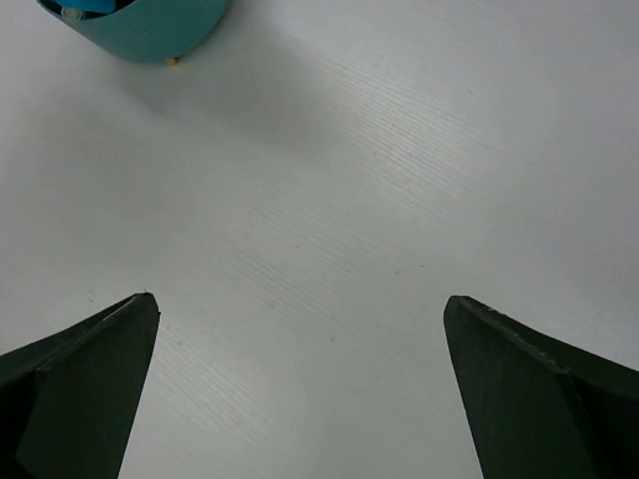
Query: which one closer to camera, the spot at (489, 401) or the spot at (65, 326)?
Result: The spot at (489, 401)
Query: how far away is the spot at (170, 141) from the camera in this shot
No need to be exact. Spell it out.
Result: Four hundred seventeen millimetres
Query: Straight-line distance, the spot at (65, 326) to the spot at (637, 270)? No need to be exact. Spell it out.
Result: Four hundred forty-five millimetres
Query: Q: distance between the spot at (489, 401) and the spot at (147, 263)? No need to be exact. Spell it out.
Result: Three hundred forty-seven millimetres
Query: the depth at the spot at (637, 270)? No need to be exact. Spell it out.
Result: Three hundred eighteen millimetres
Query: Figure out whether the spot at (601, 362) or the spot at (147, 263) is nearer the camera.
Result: The spot at (601, 362)
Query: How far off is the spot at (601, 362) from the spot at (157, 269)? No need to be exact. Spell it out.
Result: Three hundred sixty-six millimetres
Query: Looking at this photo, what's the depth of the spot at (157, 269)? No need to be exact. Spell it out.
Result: Four hundred five millimetres
